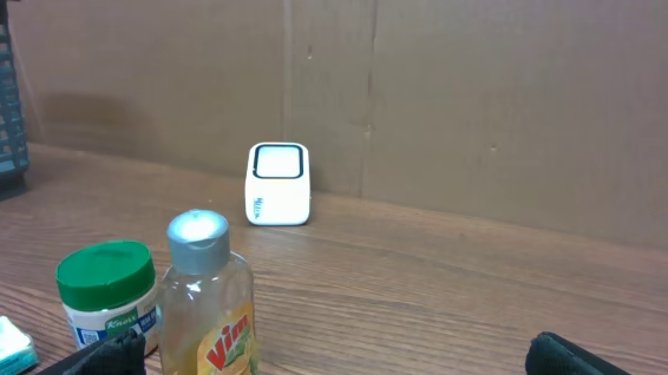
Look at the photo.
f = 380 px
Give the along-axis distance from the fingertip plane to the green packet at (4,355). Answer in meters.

0.141 meters.

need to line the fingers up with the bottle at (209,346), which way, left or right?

Left.

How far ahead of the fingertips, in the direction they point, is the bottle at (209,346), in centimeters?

9.3 centimeters.

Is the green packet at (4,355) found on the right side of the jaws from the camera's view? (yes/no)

No.

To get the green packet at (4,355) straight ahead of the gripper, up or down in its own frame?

Down.

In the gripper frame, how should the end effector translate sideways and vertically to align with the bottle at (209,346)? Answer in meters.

Left: 0.078 meters / down: 0.090 meters.

